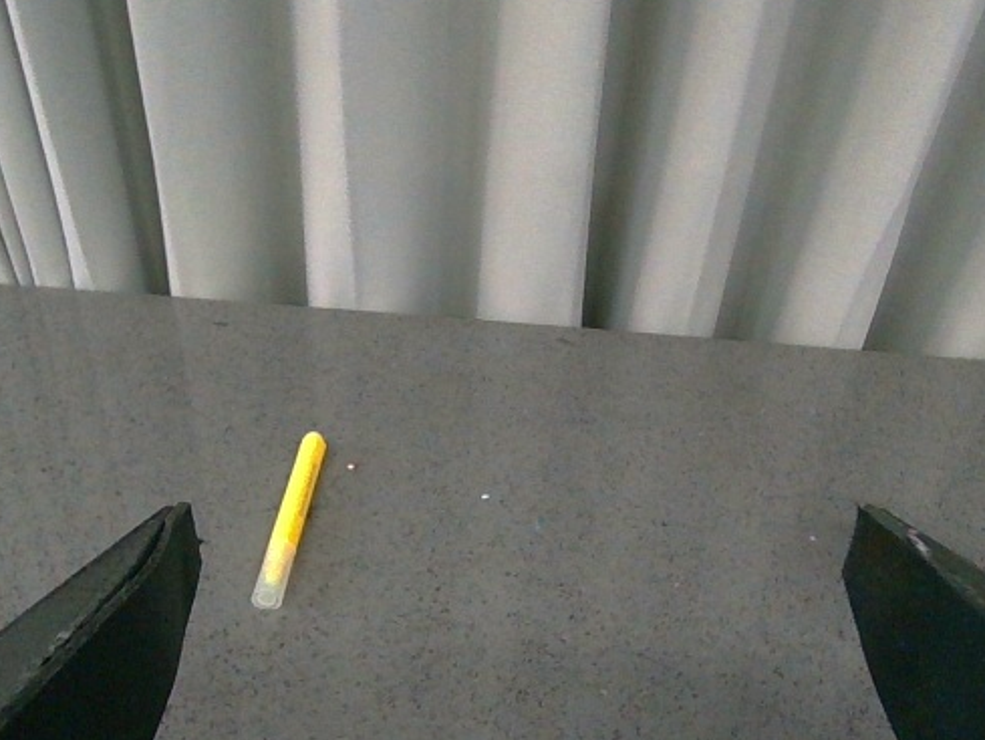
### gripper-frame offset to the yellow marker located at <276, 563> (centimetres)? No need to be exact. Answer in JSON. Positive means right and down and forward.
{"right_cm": -9, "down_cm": 23, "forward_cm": 24}

